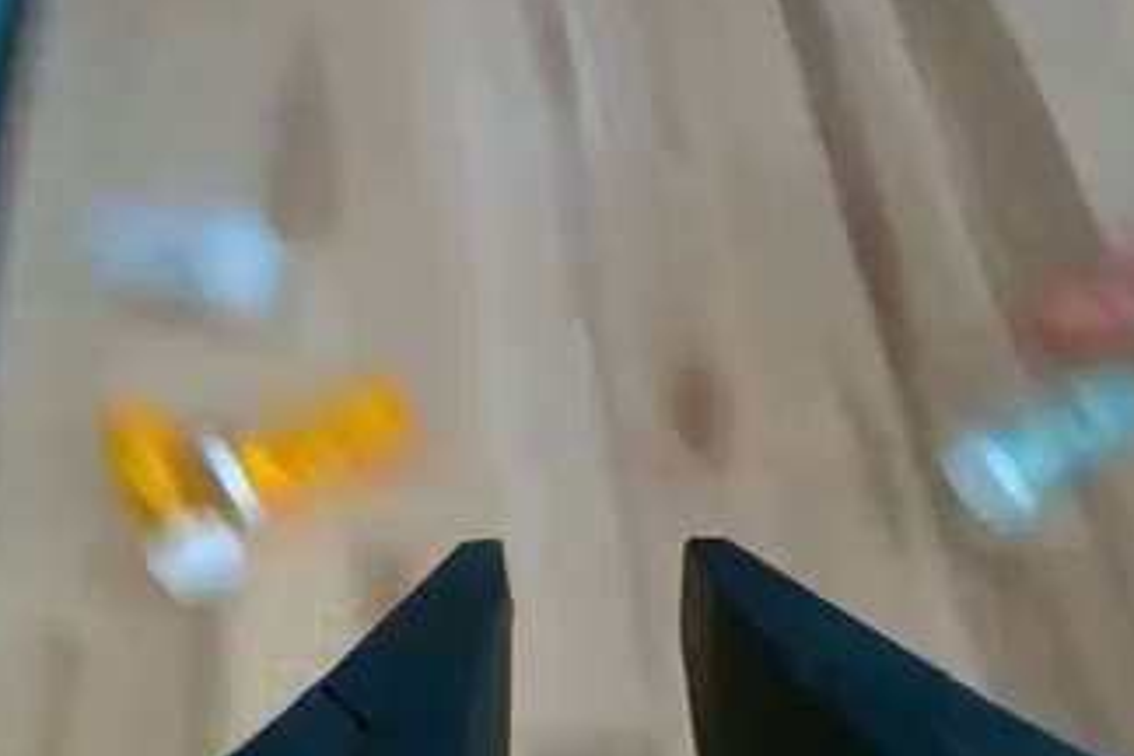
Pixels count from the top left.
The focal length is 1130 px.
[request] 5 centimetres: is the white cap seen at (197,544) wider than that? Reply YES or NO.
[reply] NO
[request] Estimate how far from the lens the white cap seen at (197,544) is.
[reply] Roughly 13.8 inches.
